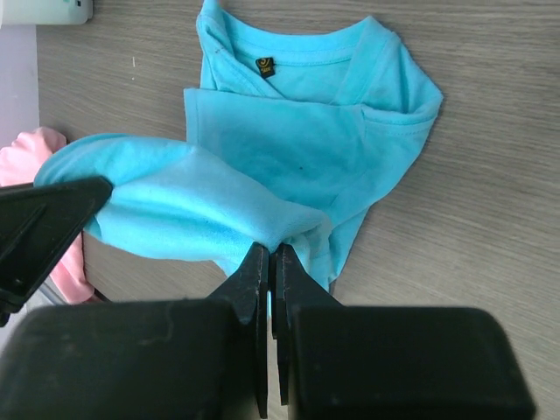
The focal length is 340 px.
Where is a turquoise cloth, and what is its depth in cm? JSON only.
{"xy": [290, 153], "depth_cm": 26.7}
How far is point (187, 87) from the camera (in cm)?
33.8
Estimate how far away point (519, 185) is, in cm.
19.8
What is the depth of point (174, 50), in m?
0.340
